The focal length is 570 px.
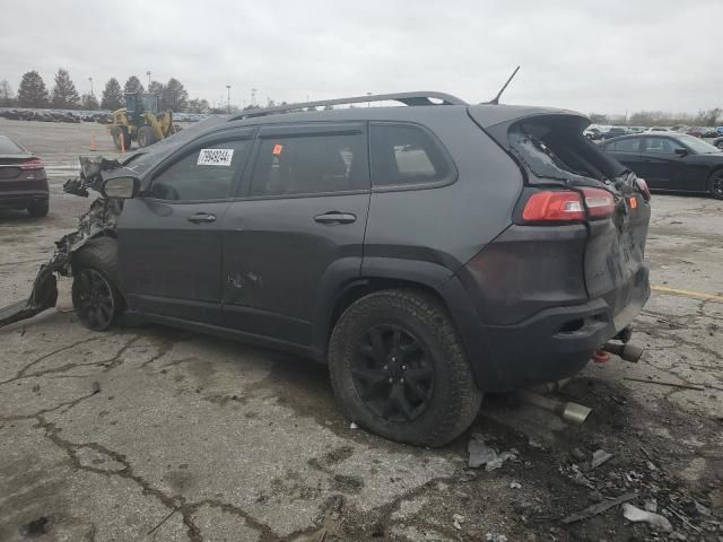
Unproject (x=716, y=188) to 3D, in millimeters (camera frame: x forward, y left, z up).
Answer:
(12930, -7991, 1867)

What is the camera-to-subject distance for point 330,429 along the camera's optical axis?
316 cm

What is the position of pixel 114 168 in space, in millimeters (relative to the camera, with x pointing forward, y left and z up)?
(5828, 2502, 1036)

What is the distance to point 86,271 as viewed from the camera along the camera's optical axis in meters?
4.76

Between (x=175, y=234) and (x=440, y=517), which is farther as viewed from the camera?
(x=175, y=234)

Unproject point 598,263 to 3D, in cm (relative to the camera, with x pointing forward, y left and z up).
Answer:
(270, -111, 3)

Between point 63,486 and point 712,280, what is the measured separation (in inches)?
247

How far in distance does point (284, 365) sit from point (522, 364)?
75.7 inches

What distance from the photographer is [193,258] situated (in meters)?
3.82

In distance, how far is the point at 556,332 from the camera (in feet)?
8.38

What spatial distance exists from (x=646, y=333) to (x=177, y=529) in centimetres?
374

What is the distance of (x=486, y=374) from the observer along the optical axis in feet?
8.87

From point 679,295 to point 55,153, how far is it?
86.3 feet

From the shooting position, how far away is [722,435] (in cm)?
306

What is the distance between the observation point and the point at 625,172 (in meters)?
3.46

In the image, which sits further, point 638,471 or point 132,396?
point 132,396

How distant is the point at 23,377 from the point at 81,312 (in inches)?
41.6

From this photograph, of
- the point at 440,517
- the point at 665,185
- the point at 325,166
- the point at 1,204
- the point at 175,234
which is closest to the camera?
the point at 440,517

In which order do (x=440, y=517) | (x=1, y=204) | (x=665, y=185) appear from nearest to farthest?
(x=440, y=517) < (x=1, y=204) < (x=665, y=185)

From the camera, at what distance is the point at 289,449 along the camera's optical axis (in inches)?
116

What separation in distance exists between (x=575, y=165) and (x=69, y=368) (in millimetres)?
3566

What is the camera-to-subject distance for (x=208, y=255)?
12.2 feet

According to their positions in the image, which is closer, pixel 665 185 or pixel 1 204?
pixel 1 204
